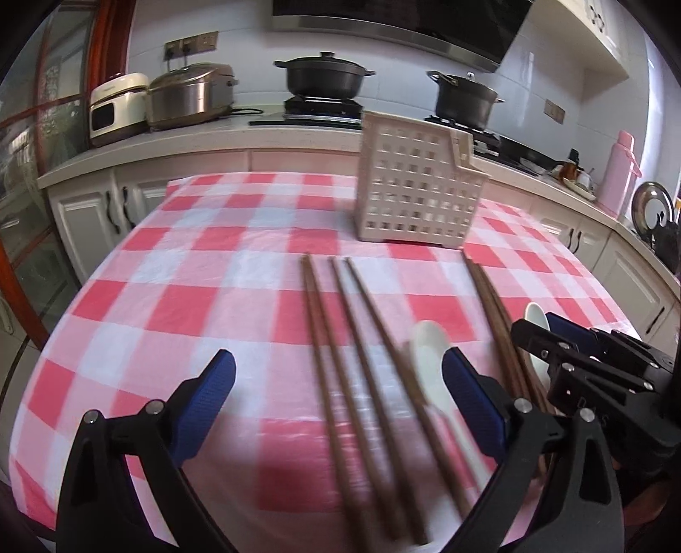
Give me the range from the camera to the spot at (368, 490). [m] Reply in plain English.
From the lens, the spot at (368, 490) is about 0.107 meters away.

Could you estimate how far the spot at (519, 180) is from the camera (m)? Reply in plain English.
The camera is separated from the spot at (519, 180) by 0.506 meters.

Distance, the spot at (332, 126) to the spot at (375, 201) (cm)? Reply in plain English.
Going straight from the spot at (332, 126) to the spot at (375, 201) covers 35.9 centimeters.

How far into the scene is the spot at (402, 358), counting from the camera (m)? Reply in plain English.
In this image, the depth of the spot at (402, 358) is roughly 0.180 meters.

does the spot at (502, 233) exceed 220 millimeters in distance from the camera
Yes.

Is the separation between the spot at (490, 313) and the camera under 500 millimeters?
Yes.

